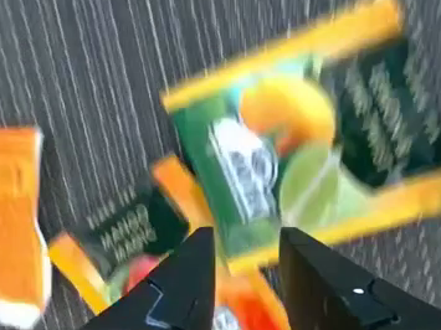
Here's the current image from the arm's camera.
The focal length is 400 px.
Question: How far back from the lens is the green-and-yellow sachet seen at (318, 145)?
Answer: Close to 0.125 m.

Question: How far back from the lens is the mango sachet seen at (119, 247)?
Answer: Close to 0.147 m.

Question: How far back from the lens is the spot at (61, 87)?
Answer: Close to 0.150 m.

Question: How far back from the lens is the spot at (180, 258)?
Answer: Close to 0.083 m.

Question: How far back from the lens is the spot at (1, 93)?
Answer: Close to 0.157 m.

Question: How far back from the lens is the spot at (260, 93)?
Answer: Close to 0.128 m.

